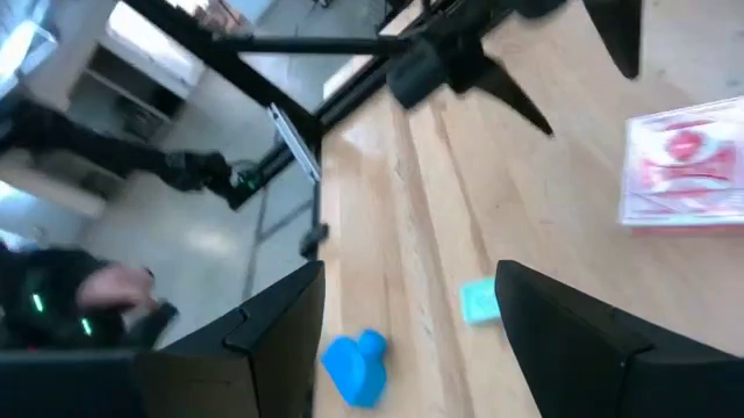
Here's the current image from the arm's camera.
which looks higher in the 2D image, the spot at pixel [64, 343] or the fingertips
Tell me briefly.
In the 2D image, the fingertips appear higher than the spot at pixel [64, 343].

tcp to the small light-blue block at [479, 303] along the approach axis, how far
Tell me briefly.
6.5 inches forward.

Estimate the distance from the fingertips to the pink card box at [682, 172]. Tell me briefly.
I'd put it at 9.4 inches.

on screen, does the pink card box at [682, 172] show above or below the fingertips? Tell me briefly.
The pink card box at [682, 172] appears above the fingertips in the image.

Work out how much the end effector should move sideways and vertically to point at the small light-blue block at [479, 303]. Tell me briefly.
3.0 inches right and 4.8 inches down.

